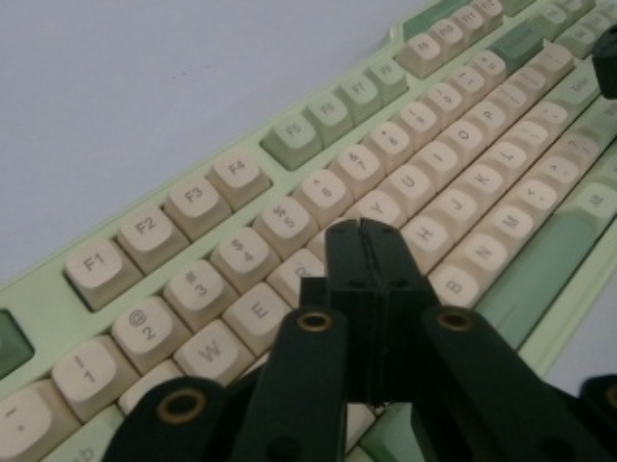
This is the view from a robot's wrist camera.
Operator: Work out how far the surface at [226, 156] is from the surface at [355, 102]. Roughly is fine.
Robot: ~61 mm
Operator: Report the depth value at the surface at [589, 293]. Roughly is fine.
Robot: That's 148 mm.
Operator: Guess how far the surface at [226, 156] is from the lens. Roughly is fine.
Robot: It's roughly 156 mm from the lens.
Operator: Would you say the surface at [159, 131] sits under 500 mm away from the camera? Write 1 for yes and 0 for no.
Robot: 1
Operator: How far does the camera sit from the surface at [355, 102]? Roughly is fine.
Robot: It's roughly 178 mm from the lens.
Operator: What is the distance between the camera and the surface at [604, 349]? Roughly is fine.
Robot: About 158 mm.
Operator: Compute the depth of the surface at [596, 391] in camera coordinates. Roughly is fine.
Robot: I'd estimate 55 mm.
